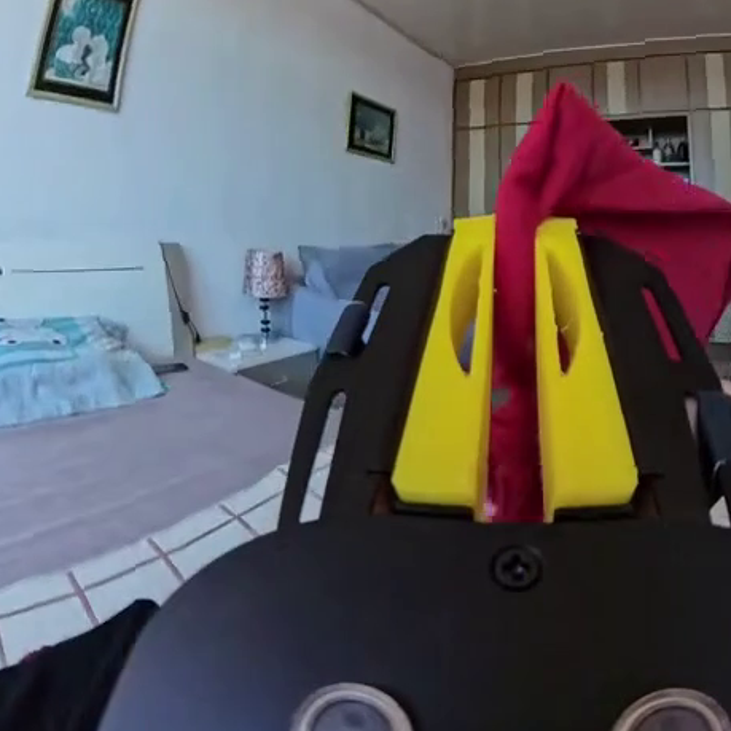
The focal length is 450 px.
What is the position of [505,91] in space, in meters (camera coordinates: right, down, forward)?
(1.250, -2.573, 3.534)

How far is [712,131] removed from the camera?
8.337 ft

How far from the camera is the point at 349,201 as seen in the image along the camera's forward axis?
10.299 ft

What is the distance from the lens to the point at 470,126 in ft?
12.597

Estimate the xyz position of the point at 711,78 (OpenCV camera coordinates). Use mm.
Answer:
(2845, -2288, 2398)

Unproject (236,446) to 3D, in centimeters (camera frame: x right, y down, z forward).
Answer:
(-38.5, 24.9, 135.6)

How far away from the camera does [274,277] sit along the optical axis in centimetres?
248.9

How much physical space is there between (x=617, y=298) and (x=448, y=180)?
4431 millimetres

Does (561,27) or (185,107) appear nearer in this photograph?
(185,107)

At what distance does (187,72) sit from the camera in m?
2.017

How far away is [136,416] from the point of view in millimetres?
1532

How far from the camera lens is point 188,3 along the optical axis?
186.2 cm

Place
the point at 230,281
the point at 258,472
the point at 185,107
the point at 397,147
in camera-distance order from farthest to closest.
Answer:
1. the point at 397,147
2. the point at 230,281
3. the point at 185,107
4. the point at 258,472

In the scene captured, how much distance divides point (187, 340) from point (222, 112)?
124.8 centimetres

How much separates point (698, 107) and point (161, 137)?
4.019m

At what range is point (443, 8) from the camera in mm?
2691

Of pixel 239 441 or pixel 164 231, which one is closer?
pixel 239 441

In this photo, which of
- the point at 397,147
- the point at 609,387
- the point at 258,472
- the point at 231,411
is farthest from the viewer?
the point at 397,147

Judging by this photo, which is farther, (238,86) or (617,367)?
(238,86)

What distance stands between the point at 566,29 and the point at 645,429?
418.1 cm

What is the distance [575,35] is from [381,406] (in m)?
4.279

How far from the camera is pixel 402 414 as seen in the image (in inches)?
3.15

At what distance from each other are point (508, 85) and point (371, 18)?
1530mm
